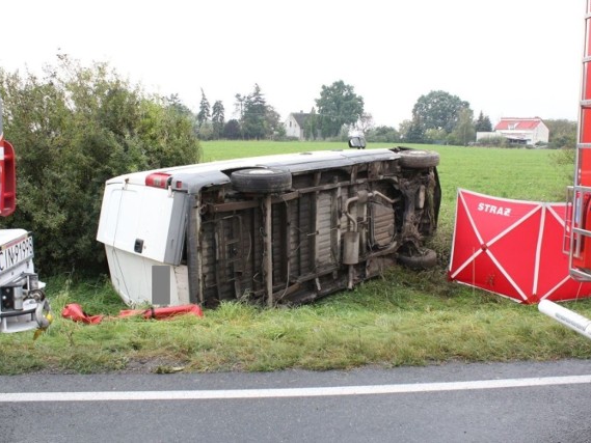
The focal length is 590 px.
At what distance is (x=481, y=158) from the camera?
44725 millimetres

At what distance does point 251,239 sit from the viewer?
304 inches

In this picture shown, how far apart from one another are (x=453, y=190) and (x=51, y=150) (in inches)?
668

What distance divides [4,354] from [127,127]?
7312 mm

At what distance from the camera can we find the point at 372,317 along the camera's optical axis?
6.07m

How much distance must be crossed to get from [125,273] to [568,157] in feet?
43.0

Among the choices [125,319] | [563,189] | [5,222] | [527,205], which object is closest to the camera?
[125,319]

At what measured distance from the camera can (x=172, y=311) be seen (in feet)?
20.7

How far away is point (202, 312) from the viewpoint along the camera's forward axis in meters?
6.46

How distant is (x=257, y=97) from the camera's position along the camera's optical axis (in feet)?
255

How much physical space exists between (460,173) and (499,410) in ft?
96.6

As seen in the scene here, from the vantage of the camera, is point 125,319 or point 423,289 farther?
point 423,289

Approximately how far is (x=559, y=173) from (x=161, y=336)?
100 feet

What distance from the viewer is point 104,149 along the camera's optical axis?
10.7 meters

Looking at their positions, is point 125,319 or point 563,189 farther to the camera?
point 563,189

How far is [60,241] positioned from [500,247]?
24.2 feet

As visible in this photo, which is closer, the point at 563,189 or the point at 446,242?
the point at 446,242

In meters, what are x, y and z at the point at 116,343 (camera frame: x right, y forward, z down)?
(-1.43, 4.79, 0.98)

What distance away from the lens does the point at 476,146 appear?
67.7 m

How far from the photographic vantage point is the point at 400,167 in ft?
33.9

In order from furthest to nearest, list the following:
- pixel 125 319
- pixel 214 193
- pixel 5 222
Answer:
pixel 5 222, pixel 214 193, pixel 125 319

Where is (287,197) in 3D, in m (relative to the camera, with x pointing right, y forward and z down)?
(-0.11, 7.97, -0.32)

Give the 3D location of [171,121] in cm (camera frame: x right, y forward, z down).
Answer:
(-241, 1167, -195)
